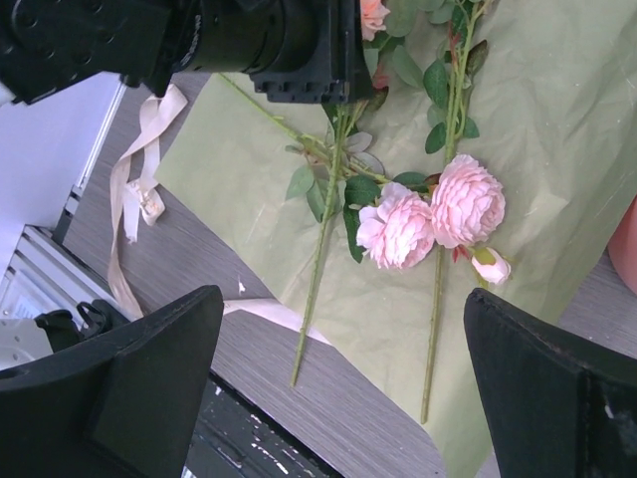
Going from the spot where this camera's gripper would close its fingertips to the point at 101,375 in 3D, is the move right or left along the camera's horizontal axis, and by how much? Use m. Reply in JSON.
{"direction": "left", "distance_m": 0.047}

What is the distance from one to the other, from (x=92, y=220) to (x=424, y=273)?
485 millimetres

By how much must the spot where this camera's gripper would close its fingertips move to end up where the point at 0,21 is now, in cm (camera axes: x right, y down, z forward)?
(-12.8, -10.2, 2.3)

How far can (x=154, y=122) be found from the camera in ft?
1.912

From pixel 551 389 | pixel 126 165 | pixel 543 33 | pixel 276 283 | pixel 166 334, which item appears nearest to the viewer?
pixel 551 389

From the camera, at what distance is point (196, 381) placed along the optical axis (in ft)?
0.423

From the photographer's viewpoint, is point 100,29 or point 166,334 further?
point 100,29

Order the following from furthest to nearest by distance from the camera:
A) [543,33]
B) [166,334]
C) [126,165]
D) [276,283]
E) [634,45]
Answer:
[126,165], [276,283], [543,33], [634,45], [166,334]

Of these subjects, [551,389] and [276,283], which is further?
[276,283]

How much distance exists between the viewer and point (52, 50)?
0.186 m

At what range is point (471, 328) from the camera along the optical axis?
137mm

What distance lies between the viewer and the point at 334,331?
1.409ft

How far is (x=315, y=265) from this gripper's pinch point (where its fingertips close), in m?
0.296

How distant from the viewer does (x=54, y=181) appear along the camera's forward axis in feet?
2.333

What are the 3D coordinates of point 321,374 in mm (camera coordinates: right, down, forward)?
(4, 137, 433)

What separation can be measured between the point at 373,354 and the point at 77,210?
0.495 m

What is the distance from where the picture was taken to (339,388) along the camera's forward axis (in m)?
0.422

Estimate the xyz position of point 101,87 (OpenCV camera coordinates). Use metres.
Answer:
(-0.341, -0.239, 0.702)

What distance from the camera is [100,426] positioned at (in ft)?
0.262

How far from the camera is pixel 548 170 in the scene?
347mm

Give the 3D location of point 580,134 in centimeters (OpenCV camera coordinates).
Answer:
(21.4, -8.5, 33.5)

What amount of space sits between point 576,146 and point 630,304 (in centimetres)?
13.1

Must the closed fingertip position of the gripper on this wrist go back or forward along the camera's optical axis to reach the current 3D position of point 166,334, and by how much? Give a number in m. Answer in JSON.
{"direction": "back", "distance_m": 0.042}

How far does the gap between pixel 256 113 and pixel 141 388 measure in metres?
0.451

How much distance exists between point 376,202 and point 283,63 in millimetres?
163

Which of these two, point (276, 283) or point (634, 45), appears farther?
point (276, 283)

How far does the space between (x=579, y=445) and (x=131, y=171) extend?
619mm
